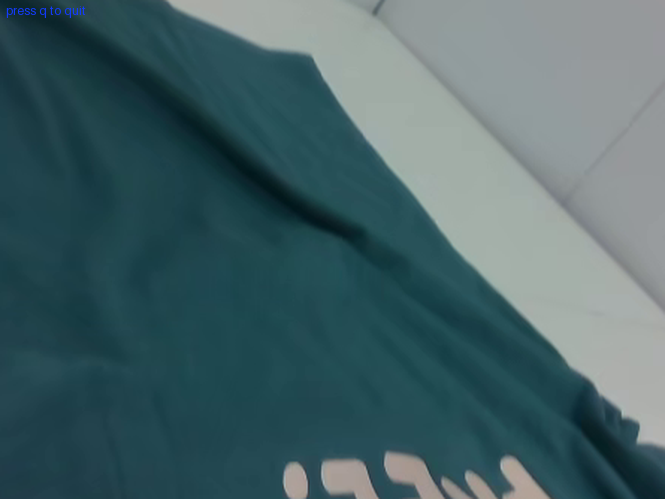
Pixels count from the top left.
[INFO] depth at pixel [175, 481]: 29 centimetres
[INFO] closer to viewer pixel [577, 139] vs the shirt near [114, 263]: The shirt near [114, 263]
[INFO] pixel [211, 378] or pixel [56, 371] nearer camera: Pixel [56, 371]
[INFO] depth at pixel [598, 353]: 68 centimetres
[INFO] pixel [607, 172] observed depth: 99 centimetres
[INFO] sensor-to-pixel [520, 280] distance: 70 centimetres
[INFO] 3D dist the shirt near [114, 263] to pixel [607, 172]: 73 centimetres
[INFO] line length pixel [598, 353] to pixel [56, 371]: 50 centimetres
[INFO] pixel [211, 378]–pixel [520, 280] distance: 40 centimetres
